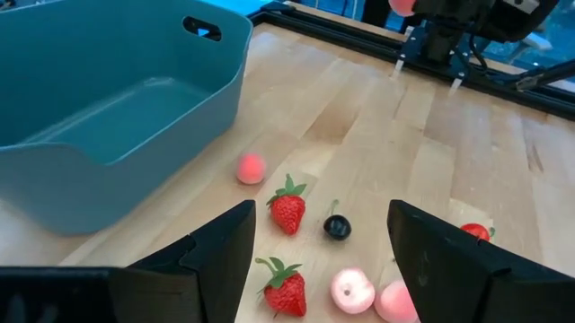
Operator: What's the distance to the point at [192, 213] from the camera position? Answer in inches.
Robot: 10.9 inches
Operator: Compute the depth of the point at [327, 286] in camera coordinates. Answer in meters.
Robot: 0.242 meters
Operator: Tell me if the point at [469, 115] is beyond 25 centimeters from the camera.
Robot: yes
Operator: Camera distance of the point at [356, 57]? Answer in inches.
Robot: 22.3 inches
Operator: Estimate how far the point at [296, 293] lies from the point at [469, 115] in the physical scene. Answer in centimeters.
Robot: 42.0 centimeters
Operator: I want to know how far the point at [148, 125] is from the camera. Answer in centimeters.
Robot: 35.4 centimeters
